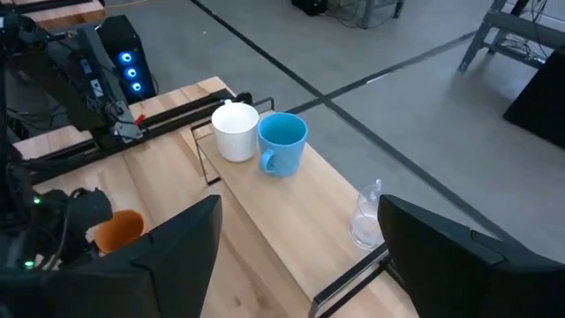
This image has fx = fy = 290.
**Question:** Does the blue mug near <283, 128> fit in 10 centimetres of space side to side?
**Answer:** Yes.

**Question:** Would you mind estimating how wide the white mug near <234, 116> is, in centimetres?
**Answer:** The white mug near <234, 116>: about 7 centimetres.

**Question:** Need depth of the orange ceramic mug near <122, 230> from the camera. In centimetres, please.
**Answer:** It's roughly 58 centimetres from the lens.

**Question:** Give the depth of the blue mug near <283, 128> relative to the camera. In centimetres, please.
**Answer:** Maybe 55 centimetres.

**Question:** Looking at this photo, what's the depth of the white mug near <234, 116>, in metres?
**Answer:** Roughly 0.55 metres.

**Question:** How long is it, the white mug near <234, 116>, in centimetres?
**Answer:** Estimated 11 centimetres.

